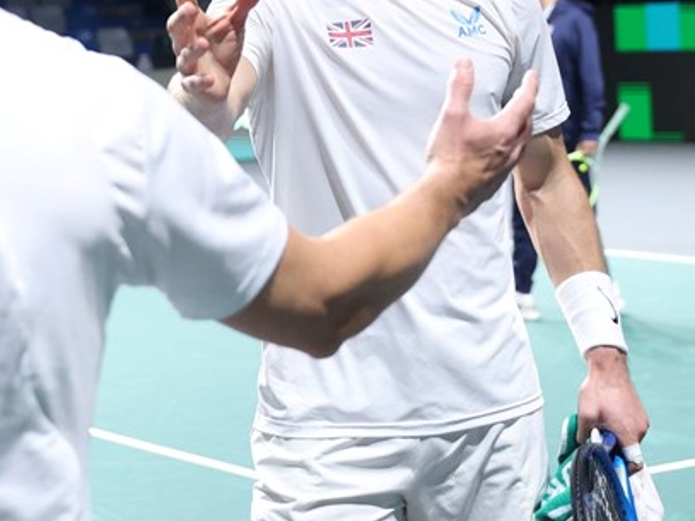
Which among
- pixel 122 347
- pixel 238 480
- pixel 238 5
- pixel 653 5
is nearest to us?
pixel 238 5

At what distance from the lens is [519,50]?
3715 mm

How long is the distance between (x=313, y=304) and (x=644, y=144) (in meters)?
19.8

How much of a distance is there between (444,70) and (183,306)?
64.8 inches

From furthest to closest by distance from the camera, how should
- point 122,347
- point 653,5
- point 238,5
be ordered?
point 653,5 > point 122,347 > point 238,5

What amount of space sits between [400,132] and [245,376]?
5651mm

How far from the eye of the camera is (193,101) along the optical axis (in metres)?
3.29

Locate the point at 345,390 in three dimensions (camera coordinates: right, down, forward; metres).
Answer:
(0.00, 0.21, 3.50)

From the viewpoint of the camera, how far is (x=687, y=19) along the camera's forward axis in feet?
68.6

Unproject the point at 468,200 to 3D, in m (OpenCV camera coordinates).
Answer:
(0.12, -0.06, 2.21)

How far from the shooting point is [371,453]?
11.4 ft

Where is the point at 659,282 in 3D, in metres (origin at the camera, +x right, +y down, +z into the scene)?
(1.68, 0.12, 11.85)

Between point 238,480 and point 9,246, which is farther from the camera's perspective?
point 238,480

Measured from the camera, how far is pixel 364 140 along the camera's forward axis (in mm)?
3565

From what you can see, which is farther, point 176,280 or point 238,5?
point 238,5

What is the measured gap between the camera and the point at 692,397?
28.0 ft

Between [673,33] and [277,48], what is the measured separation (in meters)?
18.0

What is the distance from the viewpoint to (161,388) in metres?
8.93

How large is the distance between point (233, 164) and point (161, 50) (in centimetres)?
1935

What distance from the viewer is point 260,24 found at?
3.64m

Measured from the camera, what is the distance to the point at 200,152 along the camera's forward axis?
1927 mm

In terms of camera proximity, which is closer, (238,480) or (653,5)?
(238,480)

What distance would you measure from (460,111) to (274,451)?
1.46 meters
